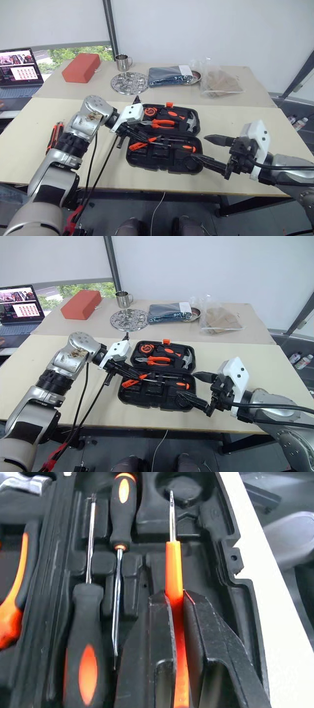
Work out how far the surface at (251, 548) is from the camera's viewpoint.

20.2 centimeters

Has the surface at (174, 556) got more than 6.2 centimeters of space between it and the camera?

yes

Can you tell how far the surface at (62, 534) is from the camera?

17.0 centimeters

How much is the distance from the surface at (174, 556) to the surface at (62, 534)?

11.1 centimeters

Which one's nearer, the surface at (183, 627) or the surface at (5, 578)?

the surface at (183, 627)

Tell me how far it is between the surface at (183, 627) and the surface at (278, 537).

36.9 centimeters

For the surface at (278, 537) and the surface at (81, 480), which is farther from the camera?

the surface at (278, 537)

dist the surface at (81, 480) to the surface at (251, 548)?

17.0 centimeters

